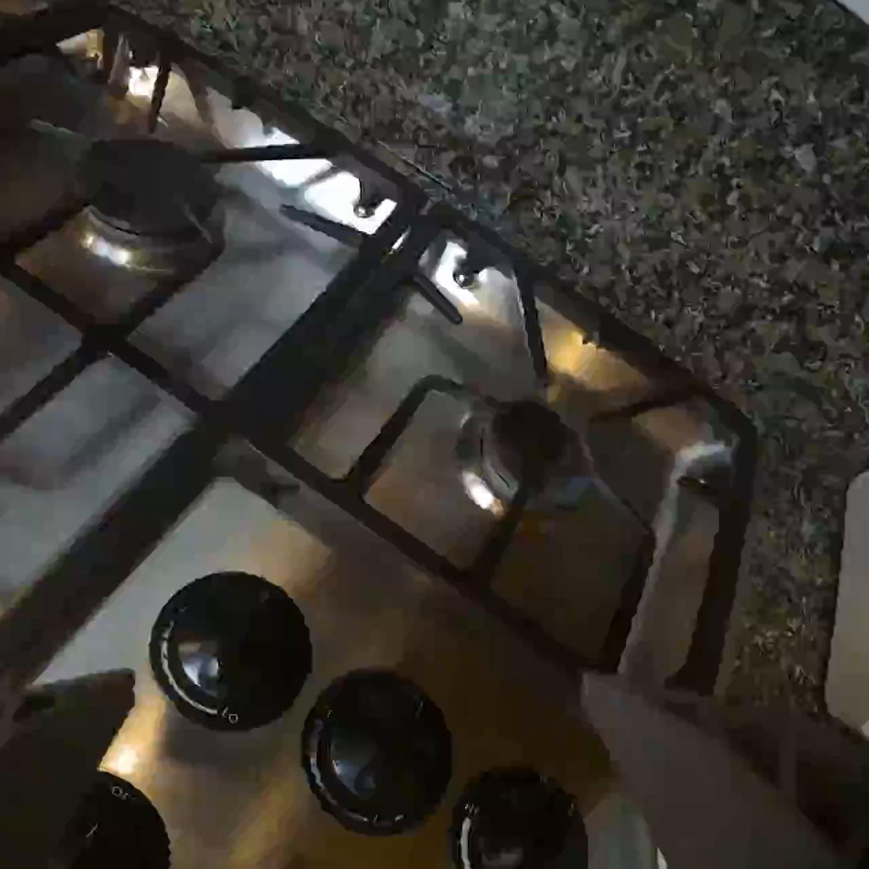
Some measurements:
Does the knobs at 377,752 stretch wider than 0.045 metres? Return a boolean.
true
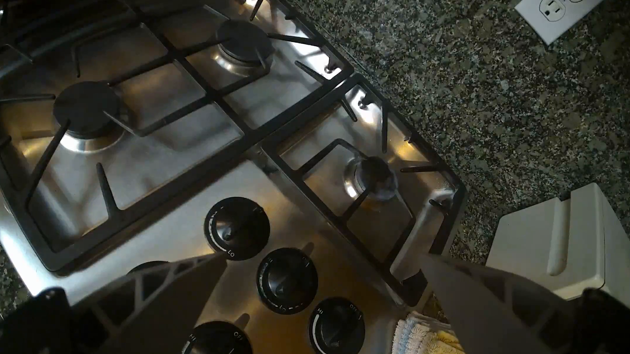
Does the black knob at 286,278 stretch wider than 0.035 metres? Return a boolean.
true
